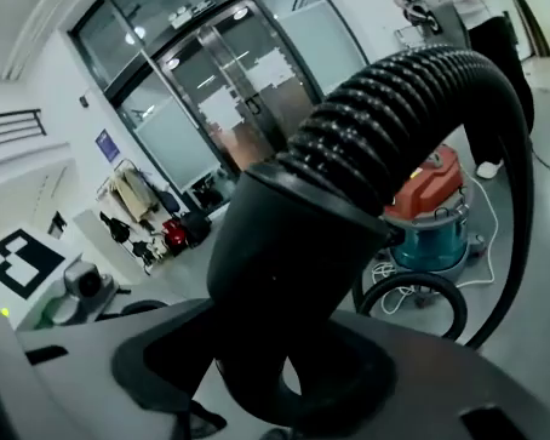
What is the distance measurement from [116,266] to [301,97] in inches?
152.14

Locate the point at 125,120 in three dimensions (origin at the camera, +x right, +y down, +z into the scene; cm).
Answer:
(-234.3, -158.8, 211.8)

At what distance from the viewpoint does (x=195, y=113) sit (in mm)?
2235

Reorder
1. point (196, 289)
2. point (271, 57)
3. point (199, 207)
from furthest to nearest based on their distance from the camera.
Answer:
point (199, 207)
point (271, 57)
point (196, 289)

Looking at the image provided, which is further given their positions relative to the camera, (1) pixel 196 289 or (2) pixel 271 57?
(2) pixel 271 57

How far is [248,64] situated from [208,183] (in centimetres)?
186.7

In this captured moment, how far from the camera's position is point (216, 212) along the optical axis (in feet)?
9.675

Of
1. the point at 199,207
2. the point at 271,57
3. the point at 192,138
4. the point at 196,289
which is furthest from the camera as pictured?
the point at 199,207

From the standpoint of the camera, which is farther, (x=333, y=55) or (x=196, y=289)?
(x=333, y=55)

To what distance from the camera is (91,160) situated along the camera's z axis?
1983 millimetres

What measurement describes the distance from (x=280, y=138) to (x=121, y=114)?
259.9 cm

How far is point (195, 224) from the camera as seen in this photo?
94.51 inches

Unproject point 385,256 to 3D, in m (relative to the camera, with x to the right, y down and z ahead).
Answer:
(0.522, 0.171, 0.801)

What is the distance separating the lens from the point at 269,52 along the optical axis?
1951mm

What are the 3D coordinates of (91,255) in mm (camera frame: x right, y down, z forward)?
(-2870, 595, 2053)

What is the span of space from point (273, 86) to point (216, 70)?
2.702 ft

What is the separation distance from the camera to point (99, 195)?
6.860 ft

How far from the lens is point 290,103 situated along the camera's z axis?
91.17 inches

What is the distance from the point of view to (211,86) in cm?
209.4

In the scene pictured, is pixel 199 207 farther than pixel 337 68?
Yes

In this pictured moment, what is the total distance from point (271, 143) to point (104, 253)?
3190 mm

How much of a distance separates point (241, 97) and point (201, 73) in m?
0.677

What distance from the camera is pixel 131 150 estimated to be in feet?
6.769
